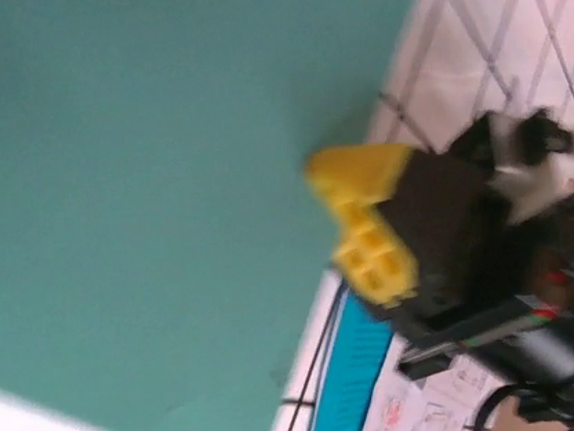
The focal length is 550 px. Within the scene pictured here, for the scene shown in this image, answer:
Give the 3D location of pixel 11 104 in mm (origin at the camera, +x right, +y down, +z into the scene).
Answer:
(-92, -37, 190)

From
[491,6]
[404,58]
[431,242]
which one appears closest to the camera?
[431,242]

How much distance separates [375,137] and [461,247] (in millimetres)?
162

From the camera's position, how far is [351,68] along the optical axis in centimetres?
32.0

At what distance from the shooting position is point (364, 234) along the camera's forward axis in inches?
8.43

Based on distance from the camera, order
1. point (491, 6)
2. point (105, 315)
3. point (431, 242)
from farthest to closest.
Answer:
point (491, 6) → point (105, 315) → point (431, 242)

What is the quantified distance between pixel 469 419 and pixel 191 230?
1.439 ft

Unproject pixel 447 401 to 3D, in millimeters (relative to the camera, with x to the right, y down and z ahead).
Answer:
(154, 178, 503)

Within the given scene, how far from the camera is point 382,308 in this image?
0.22 meters

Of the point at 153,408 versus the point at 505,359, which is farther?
the point at 153,408

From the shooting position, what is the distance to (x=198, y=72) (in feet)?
0.80

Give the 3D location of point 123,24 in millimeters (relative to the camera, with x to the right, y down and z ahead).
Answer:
(-61, -71, 215)

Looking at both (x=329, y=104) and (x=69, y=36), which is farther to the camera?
(x=329, y=104)

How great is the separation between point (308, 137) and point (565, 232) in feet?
0.49

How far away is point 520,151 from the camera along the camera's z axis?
0.25 m

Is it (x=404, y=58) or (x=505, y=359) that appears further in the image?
(x=404, y=58)

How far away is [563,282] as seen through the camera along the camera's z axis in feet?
0.60

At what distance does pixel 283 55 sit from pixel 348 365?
0.671 feet

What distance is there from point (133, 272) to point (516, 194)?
17.2cm

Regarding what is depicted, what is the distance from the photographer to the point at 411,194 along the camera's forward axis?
0.20m

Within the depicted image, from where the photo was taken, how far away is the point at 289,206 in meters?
0.30

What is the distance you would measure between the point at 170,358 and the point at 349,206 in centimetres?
11.3

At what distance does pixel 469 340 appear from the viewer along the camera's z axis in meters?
0.20
